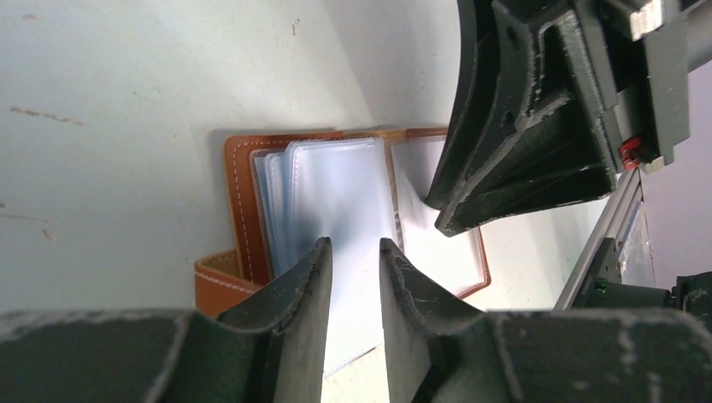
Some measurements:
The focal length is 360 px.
Let me know the depth of pixel column 42, row 123. In m, please. Roughly is fine. Format: JSON
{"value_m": 0.10}
Of pixel column 328, row 20 and pixel column 303, row 192, which lies nearer to the camera? Format: JSON
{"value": "pixel column 303, row 192"}
Give the depth of pixel column 576, row 80 relative to the camera. In m, please. Roughly is fine. Format: JSON
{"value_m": 0.11}
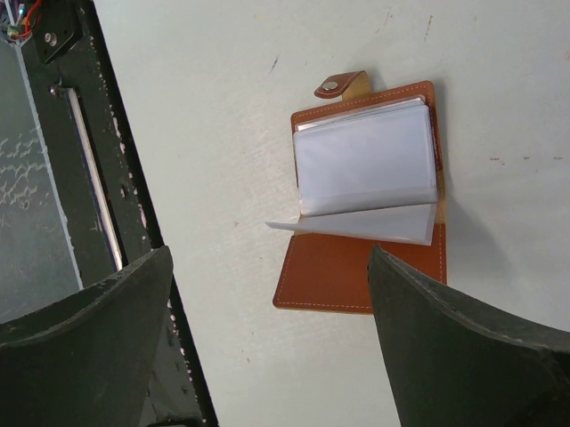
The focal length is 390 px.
Let me know the depth of pixel column 569, row 167. In m, please. Roughly is fine. Format: JSON
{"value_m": 0.22}
Of pixel column 161, row 300 and pixel column 48, row 380, which lies nearer to the camera? Format: JSON
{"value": "pixel column 48, row 380"}
Give the depth of pixel column 80, row 274 relative to the camera. In m, please. Roughly is fine. Format: JSON
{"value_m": 0.42}
